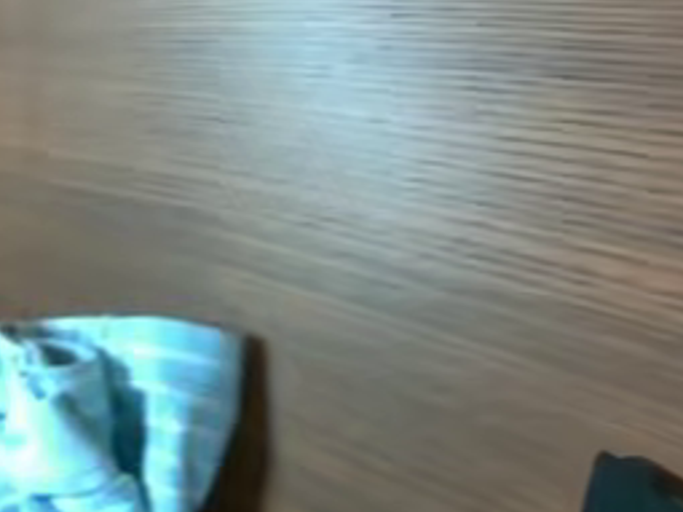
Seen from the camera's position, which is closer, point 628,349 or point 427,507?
point 628,349

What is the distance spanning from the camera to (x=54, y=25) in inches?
12.75

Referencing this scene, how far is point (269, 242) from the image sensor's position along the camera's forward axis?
0.266 metres

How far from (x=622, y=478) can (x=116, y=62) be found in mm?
252

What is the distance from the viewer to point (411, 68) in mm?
238

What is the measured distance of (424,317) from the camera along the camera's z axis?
238 mm

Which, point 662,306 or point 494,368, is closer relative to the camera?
point 662,306

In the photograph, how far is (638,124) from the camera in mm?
207

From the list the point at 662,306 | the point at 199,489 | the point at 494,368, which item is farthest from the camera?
the point at 199,489

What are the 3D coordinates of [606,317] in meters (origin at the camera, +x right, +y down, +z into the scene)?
(0.060, 0.013, 0.213)

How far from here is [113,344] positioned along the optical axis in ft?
0.932

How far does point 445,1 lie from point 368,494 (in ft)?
0.444

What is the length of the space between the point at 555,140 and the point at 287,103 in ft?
0.270

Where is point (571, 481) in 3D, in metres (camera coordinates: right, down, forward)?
(0.052, 0.052, 0.218)

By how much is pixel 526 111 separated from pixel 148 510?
162mm

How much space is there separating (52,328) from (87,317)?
20 millimetres

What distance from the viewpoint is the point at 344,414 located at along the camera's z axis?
0.830ft

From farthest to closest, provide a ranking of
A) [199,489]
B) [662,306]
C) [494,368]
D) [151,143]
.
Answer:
[151,143] > [199,489] > [494,368] > [662,306]

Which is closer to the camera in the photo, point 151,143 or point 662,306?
point 662,306

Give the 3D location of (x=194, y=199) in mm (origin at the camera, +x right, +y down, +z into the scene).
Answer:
(-49, -19, 283)

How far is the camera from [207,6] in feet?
0.917

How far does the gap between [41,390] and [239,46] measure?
127 mm

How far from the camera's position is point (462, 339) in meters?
0.233
